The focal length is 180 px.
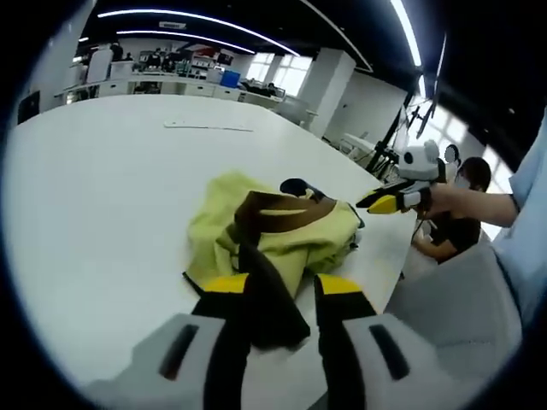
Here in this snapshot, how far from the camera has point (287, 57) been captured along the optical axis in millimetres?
4835

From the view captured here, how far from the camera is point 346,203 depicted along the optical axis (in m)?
0.231

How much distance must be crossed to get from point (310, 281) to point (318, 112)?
440.2cm

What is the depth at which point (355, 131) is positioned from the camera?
14.618ft

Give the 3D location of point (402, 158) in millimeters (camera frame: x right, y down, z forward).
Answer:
(236, -81, 288)

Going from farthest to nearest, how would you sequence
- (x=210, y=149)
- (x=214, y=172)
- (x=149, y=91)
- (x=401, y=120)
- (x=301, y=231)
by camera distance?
(x=149, y=91) → (x=401, y=120) → (x=210, y=149) → (x=214, y=172) → (x=301, y=231)

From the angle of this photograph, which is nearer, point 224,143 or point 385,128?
point 224,143

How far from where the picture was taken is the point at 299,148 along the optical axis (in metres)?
0.590

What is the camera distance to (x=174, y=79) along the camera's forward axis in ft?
5.448

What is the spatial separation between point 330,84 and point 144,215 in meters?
4.507

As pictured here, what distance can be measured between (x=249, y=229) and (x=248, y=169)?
7.90 inches

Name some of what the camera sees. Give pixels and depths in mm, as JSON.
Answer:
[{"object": "crumpled garment", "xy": [282, 226], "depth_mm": 183}, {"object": "thin pale strip", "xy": [209, 126], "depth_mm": 466}]

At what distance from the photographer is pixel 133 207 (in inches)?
6.50

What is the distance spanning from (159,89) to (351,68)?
4.945m

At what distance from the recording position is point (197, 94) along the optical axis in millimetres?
1835

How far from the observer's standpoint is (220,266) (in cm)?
15.3

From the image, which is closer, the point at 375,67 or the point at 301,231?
the point at 301,231

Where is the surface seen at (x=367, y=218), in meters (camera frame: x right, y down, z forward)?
(0.191, 0.041, 0.364)
